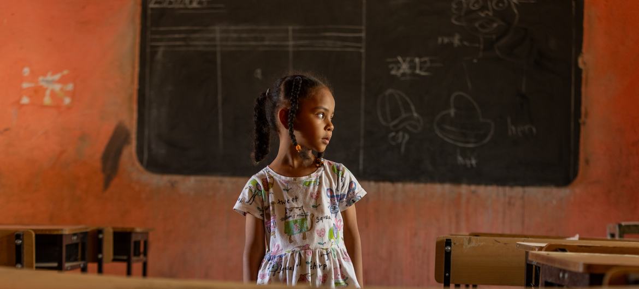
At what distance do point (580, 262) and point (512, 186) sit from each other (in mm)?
3406

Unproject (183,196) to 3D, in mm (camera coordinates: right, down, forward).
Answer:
(-961, 365, 4934)

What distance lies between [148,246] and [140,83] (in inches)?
46.3

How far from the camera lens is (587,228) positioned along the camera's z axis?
4.62 m

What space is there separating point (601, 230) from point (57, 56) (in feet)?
13.1

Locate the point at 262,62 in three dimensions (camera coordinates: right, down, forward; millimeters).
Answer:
(-395, -574, 4863)

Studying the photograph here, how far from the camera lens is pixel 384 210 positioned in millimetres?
4750

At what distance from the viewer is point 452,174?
471cm

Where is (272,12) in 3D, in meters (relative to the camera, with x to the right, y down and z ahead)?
(-0.33, -0.93, 4.89)

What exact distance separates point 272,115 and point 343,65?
2.64 metres

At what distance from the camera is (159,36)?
498 cm

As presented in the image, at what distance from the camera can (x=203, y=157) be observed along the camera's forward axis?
490cm

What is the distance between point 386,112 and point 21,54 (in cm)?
271

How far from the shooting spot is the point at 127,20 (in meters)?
5.02

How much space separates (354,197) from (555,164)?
9.59 feet

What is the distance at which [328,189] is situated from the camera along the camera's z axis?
6.79ft

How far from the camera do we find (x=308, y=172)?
2090 millimetres

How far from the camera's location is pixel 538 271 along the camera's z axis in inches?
78.1
